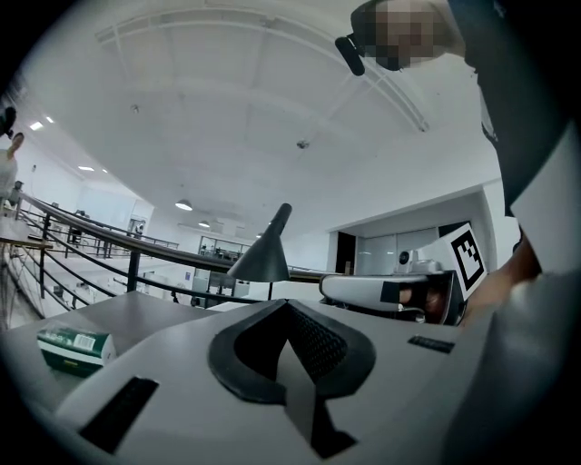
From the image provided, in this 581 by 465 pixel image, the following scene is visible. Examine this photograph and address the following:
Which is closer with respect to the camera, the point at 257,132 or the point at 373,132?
the point at 373,132

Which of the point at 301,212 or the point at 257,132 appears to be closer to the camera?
the point at 257,132

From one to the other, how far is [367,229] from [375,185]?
2.381m

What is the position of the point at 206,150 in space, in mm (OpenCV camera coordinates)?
(-2176, -2284, 3023)

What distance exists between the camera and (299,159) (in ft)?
10.694

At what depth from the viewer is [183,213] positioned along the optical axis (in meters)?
5.623

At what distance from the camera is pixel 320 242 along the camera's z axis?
4.559 meters

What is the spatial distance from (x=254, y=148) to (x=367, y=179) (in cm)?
279.6

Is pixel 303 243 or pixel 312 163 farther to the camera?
pixel 303 243

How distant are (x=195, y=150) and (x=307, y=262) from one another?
201.65 inches

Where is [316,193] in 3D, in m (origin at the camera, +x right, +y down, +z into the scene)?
(1.026, -1.451, 4.660)

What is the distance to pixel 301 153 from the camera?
120.72 inches

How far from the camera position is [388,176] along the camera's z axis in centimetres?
219.7

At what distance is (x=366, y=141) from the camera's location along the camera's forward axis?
2.297 metres

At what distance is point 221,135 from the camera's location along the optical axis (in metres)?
2.634

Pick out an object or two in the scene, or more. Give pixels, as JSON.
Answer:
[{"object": "packet", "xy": [74, 348]}]

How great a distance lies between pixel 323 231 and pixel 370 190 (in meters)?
1.938

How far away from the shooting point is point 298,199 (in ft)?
16.889
